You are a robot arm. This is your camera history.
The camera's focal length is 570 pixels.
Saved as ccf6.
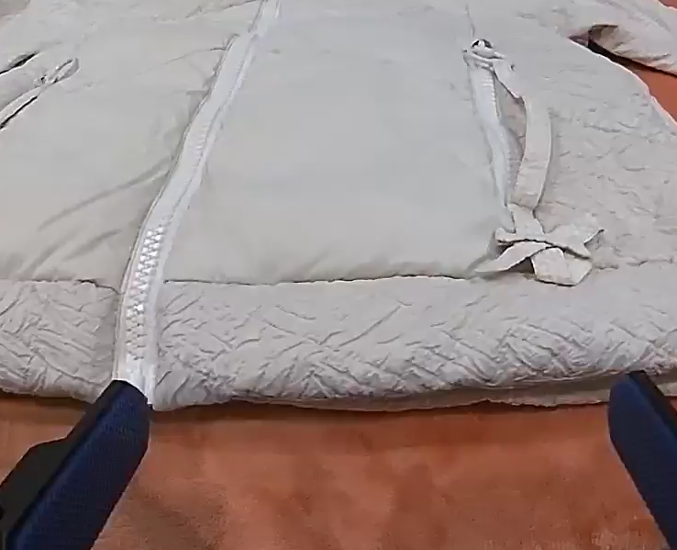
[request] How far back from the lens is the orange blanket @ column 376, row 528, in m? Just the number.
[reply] 0.184
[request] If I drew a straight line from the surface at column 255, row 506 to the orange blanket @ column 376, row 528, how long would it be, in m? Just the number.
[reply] 0.044
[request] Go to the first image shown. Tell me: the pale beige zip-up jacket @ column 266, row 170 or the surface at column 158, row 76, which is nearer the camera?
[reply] pale beige zip-up jacket @ column 266, row 170
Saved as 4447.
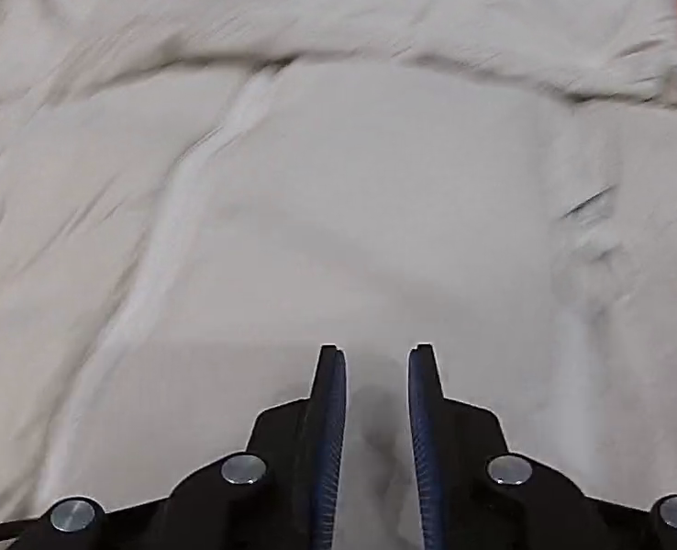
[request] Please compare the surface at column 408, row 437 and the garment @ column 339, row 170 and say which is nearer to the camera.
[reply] surface at column 408, row 437
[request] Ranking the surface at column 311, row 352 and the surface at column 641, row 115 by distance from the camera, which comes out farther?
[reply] surface at column 641, row 115
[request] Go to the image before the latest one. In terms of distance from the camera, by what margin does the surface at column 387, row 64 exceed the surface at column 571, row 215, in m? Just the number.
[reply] 0.087
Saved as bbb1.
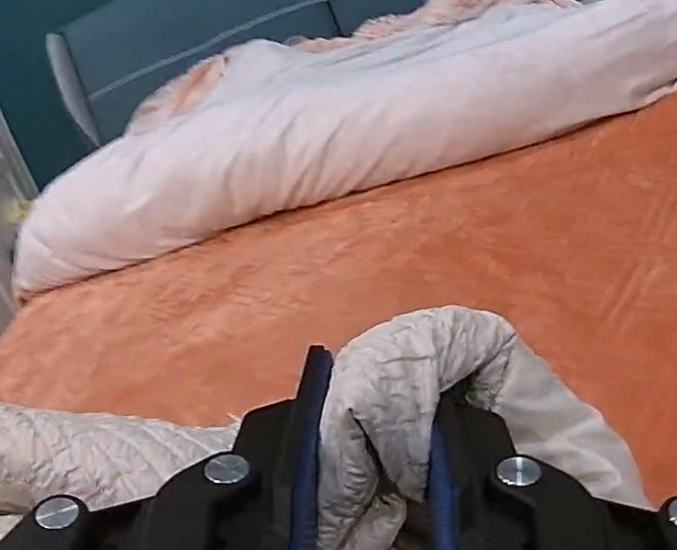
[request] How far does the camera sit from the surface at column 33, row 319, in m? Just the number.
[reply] 1.045
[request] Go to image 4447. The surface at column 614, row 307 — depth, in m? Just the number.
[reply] 0.159
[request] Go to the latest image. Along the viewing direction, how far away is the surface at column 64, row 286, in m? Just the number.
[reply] 1.151
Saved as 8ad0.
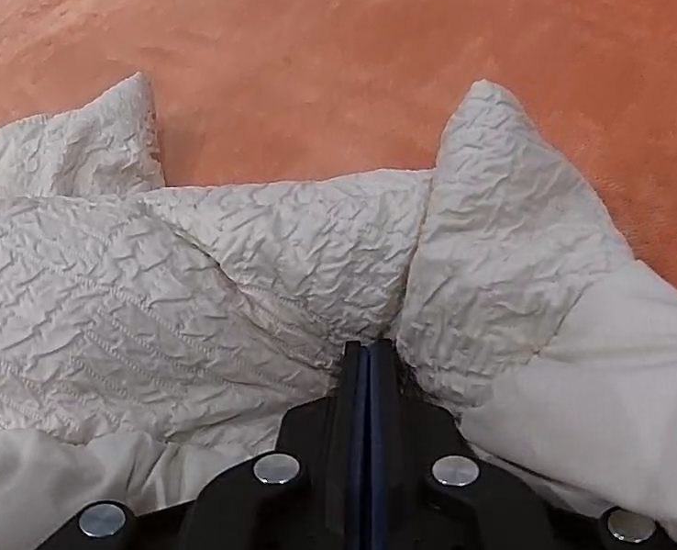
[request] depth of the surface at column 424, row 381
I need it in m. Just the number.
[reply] 0.120
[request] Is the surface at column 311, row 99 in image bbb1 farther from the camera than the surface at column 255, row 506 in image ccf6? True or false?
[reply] true
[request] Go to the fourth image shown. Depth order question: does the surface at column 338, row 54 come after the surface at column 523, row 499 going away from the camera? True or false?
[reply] true
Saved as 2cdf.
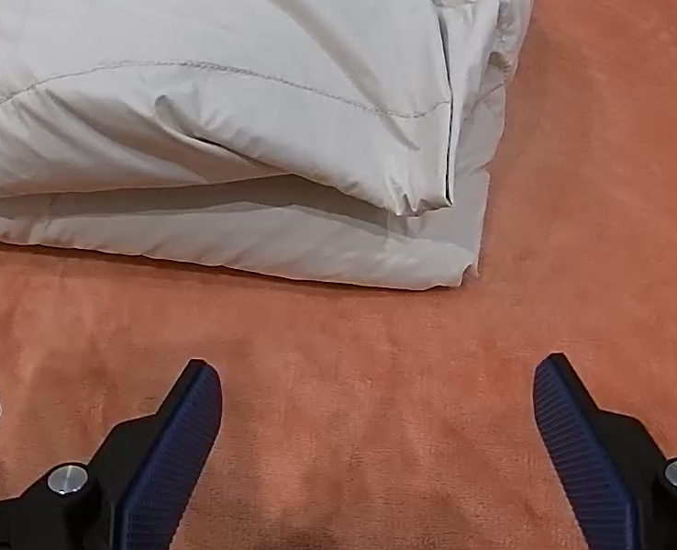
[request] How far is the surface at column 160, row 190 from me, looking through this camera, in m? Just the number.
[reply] 0.216
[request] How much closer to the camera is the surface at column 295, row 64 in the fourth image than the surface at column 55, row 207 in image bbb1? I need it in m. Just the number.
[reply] 0.863
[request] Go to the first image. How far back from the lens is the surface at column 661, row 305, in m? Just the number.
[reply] 0.173
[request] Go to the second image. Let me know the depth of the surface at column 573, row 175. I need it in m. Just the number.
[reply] 0.197
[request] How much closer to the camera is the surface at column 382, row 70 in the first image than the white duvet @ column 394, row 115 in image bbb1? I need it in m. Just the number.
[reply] 0.596
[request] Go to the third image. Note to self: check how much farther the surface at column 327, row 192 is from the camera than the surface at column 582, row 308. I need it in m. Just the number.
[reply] 0.478
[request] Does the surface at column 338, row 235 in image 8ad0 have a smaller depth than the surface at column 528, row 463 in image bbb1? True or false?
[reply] false
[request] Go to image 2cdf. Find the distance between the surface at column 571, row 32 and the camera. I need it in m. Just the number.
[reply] 0.363
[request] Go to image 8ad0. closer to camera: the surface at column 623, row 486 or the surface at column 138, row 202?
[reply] surface at column 623, row 486
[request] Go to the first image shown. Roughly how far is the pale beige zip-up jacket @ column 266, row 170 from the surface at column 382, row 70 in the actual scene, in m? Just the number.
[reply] 0.106
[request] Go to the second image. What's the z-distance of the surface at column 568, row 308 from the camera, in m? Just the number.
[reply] 0.160
